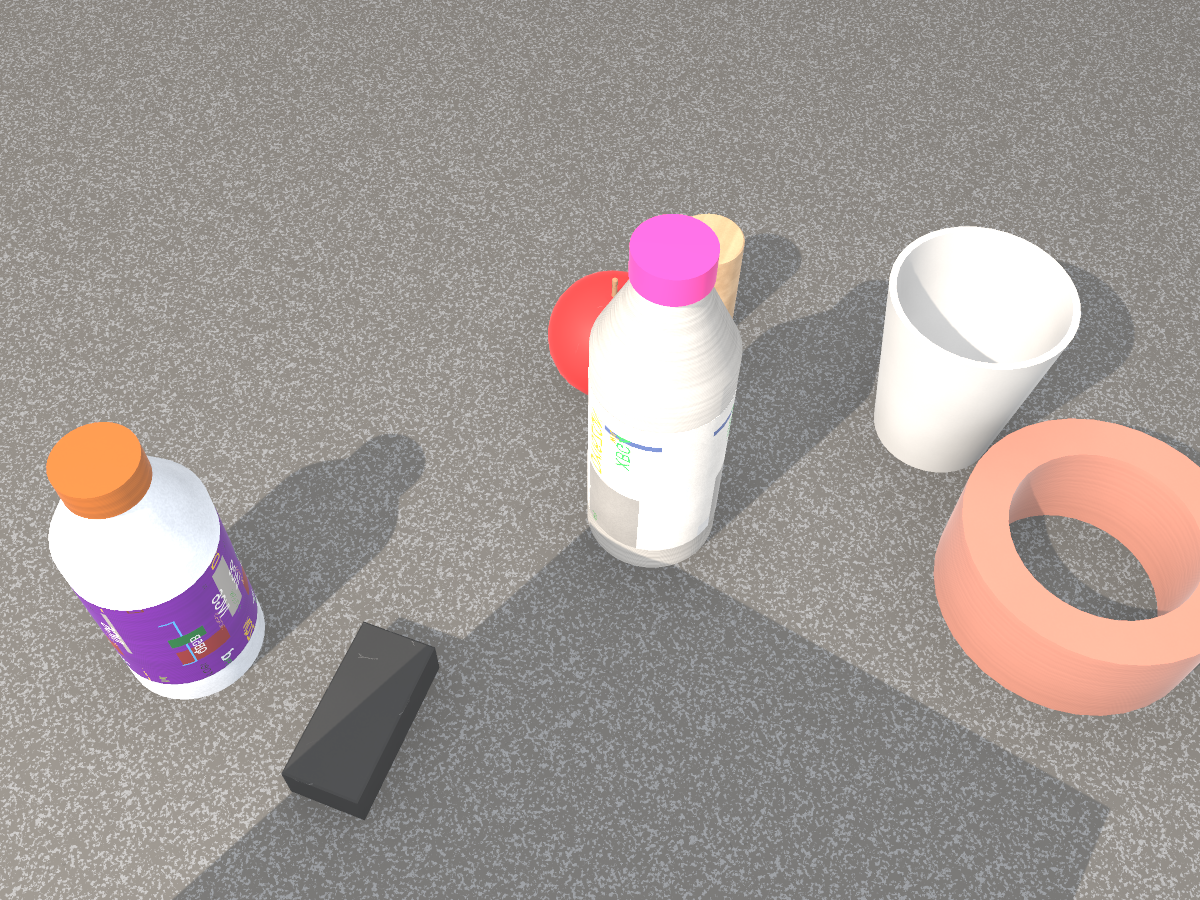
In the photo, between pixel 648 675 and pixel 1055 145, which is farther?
pixel 1055 145

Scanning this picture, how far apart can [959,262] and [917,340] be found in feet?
0.215

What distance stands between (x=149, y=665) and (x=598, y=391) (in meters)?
0.200

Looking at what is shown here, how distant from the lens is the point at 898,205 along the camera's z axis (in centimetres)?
65.7

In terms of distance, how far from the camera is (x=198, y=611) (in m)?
0.449

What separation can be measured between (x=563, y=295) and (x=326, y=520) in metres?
0.145

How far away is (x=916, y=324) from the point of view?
557mm

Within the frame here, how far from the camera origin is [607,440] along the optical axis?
1.537ft

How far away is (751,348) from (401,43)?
0.297 metres

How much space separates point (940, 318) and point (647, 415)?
186 mm

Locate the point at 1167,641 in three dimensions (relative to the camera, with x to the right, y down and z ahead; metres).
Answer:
(0.212, 0.072, 0.463)

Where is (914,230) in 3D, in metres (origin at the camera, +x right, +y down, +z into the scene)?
(0.165, -0.115, 0.647)

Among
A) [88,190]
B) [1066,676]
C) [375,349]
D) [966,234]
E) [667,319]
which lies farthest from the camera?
[88,190]

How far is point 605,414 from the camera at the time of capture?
1.498ft

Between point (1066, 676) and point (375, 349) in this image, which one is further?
point (375, 349)

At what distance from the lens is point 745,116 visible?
0.695 meters

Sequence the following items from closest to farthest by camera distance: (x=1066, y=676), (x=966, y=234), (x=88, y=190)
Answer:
(x=1066, y=676), (x=966, y=234), (x=88, y=190)

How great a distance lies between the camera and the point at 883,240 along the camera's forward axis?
2.109ft

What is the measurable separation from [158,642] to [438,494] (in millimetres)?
143

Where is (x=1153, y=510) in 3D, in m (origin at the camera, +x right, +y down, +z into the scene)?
(0.231, 0.025, 0.515)

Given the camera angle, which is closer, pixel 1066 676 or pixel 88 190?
pixel 1066 676

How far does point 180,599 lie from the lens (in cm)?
43.7

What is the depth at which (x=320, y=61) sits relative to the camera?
717 millimetres
